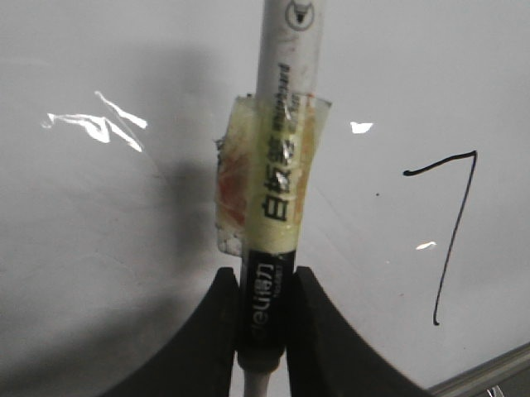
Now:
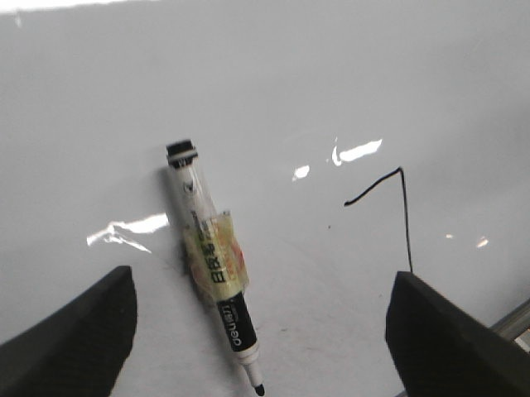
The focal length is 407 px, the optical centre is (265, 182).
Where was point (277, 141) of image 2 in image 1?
[358, 57]
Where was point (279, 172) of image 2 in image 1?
[345, 101]
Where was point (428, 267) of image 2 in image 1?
[459, 277]
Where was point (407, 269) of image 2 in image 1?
[440, 272]
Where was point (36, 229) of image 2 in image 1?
out of view
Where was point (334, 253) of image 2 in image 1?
[371, 229]
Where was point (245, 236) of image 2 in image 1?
hidden
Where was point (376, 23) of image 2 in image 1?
out of view
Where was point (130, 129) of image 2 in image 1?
out of view
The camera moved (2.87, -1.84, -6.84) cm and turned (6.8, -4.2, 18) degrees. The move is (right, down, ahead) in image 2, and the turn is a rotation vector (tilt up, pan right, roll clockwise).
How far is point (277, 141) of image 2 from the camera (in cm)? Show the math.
Match in image 1: (358, 57)
Lens distortion: small
Corrected for the turn = (358, 57) rotated by (-6.8, 4.2, -18) degrees = (351, 79)
Disparity in x = 351 - 277 = 74 px
Pixels from centre = 351 - 265 = 86 px
Depth = (focal length × move right - pixels from centre × move ahead) / disparity = (407 × 2.87 - 86 × (-6.84)) / 74 = (1168.09 - (-588.24)) / 74 = 1756.33 / 74 = 23.7 cm
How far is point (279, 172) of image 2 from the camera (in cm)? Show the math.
Match in image 1: (345, 101)
Lens distortion: small
Corrected for the turn = (345, 101) rotated by (-6.8, 4.2, -18) degrees = (353, 124)
Disparity in x = 353 - 279 = 74 px
Pixels from centre = 353 - 265 = 88 px
Depth = (focal length × move right - pixels from centre × move ahead) / disparity = (407 × 2.87 - 88 × (-6.84)) / 74 = (1168.09 - (-601.92)) / 74 = 1770.01 / 74 = 23.9 cm
